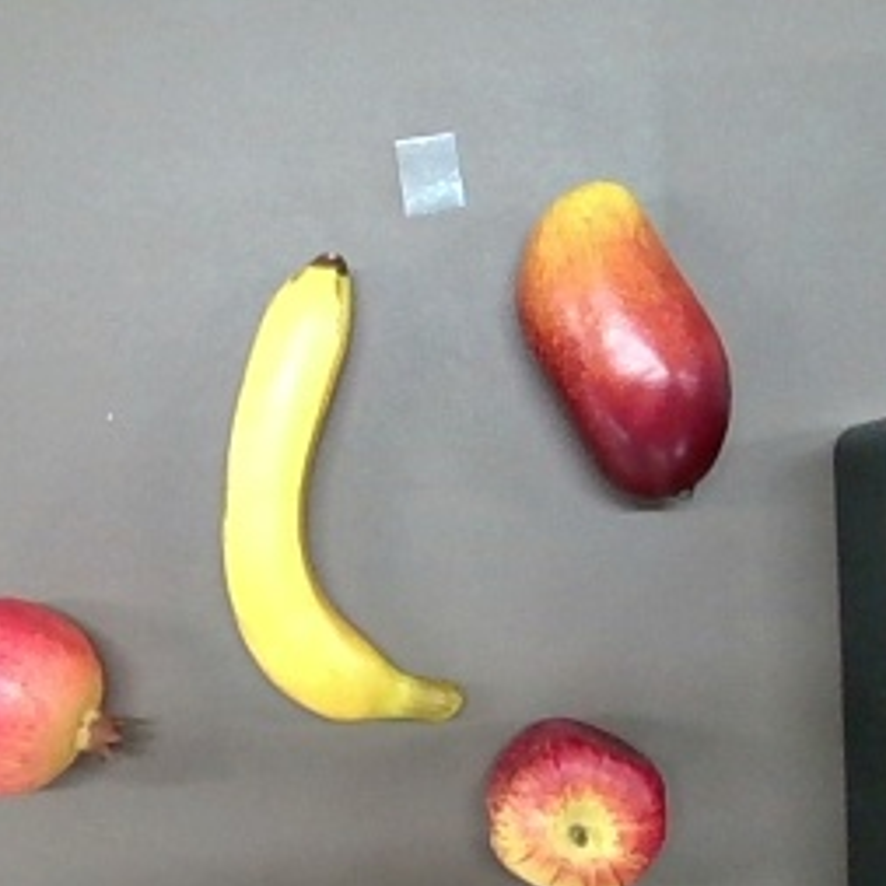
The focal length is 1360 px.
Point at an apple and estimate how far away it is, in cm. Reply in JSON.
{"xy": [579, 803], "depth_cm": 51.0}
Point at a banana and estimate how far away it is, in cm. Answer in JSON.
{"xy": [330, 670], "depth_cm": 53.6}
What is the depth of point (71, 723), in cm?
52.4
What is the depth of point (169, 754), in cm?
57.7
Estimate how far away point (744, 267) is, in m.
0.539
